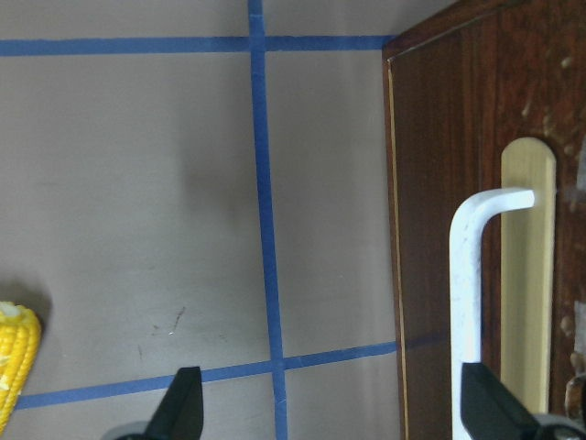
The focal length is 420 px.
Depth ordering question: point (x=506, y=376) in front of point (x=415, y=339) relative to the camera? Yes.
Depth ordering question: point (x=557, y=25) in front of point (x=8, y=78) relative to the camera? Yes.
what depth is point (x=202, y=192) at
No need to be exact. 304 millimeters from the camera.
